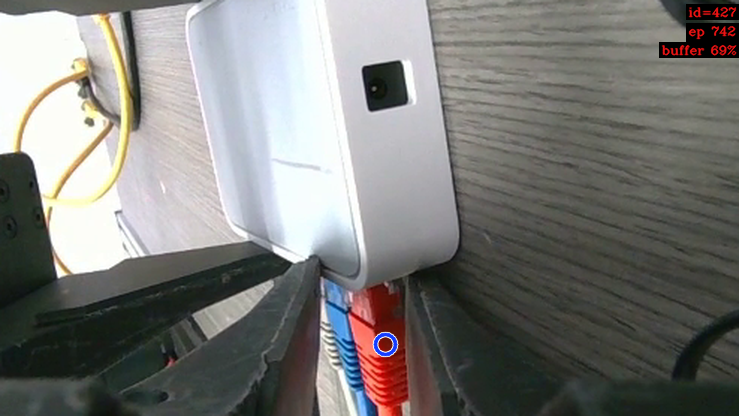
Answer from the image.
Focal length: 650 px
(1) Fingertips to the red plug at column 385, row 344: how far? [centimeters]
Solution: Approximately 1.6 centimetres
